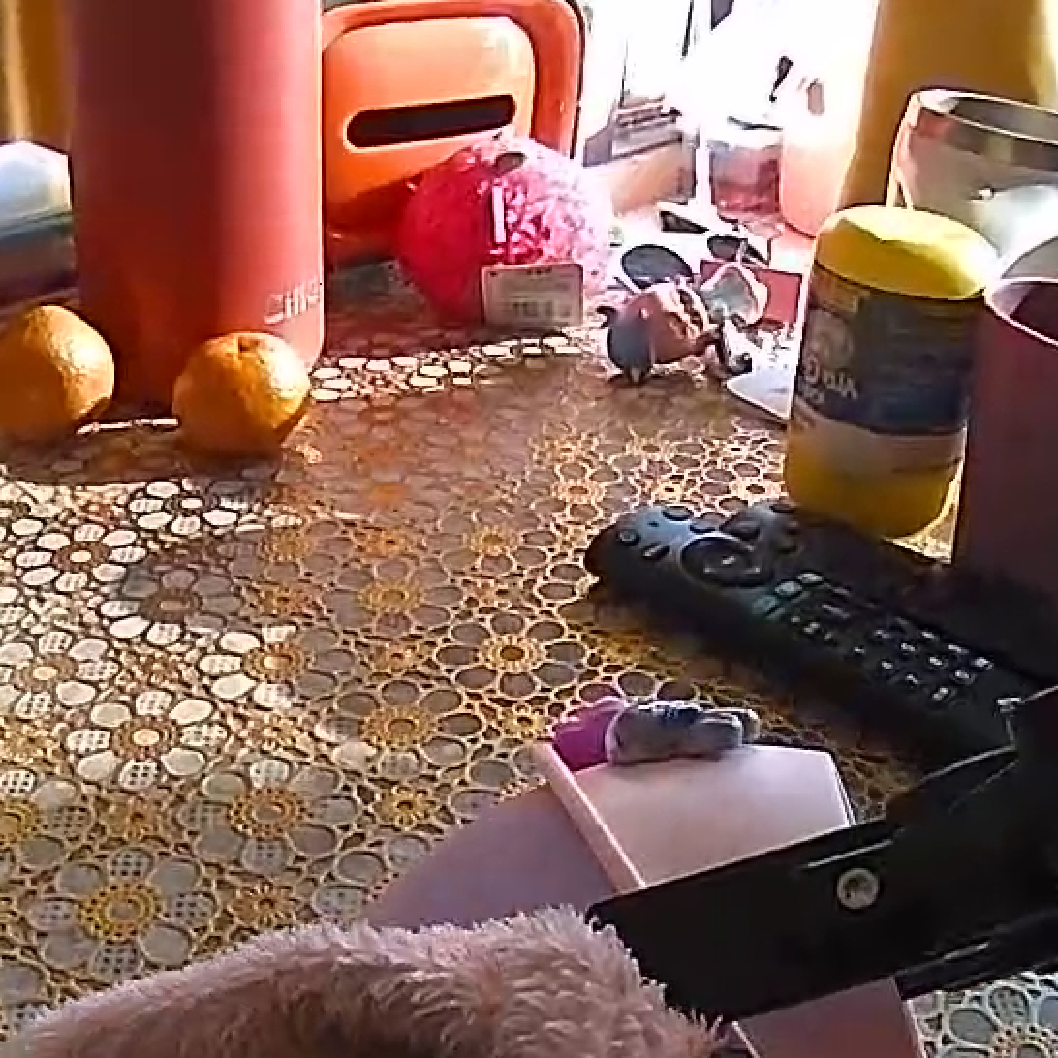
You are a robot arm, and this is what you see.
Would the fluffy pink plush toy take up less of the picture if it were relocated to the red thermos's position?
yes
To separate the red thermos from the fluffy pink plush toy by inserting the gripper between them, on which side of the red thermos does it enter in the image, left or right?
right
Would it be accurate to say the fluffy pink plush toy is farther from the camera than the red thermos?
no
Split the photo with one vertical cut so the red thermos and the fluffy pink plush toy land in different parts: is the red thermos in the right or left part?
left
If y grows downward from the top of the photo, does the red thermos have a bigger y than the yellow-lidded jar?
no
